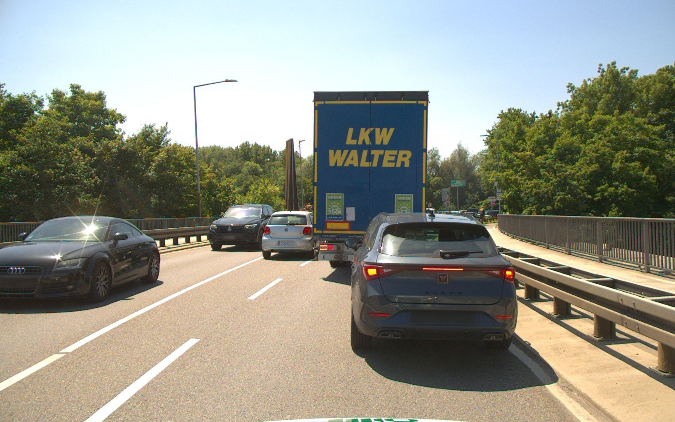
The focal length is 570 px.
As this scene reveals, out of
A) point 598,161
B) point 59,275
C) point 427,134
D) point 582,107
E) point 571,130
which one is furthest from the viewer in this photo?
point 582,107

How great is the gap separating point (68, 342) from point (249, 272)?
24.5 feet

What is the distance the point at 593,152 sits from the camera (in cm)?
4611

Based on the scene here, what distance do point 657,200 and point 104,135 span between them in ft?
153

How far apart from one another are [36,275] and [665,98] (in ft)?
225

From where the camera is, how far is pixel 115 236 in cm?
1029

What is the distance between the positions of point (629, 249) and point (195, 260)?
1165 centimetres

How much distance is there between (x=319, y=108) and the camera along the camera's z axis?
12.8 metres

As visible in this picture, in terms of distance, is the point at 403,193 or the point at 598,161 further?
the point at 598,161

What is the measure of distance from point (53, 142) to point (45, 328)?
28849 mm

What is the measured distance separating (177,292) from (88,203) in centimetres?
2081

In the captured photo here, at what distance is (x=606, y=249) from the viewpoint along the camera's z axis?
1282 cm

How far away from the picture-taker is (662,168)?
50.1 metres

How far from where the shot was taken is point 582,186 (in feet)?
144

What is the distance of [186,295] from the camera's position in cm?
989

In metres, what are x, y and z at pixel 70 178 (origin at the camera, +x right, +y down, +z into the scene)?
(-14.43, -1.45, 30.01)

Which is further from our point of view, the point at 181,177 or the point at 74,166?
the point at 181,177

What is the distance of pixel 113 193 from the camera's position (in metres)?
30.6

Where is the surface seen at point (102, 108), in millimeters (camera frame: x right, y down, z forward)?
(-15316, -6041, 36209)

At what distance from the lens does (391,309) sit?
5320mm

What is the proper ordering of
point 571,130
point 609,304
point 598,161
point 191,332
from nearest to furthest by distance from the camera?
point 609,304, point 191,332, point 598,161, point 571,130

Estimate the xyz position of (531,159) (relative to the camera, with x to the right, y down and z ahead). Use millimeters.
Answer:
(16117, -3884, 48538)

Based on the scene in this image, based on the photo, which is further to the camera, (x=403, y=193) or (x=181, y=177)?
(x=181, y=177)
